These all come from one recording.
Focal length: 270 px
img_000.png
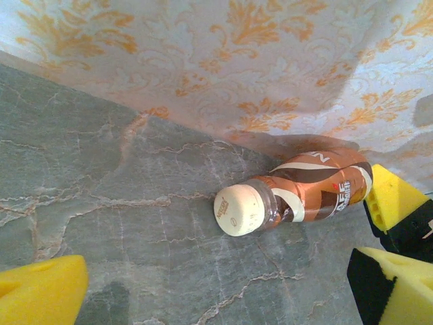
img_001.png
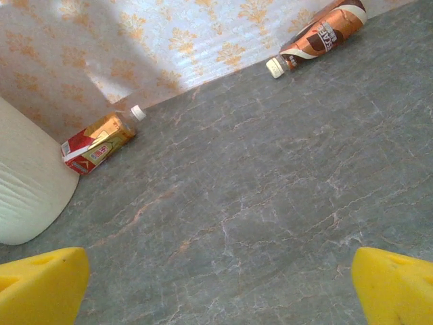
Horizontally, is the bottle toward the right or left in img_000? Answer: Right.
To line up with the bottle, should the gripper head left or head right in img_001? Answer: Right.
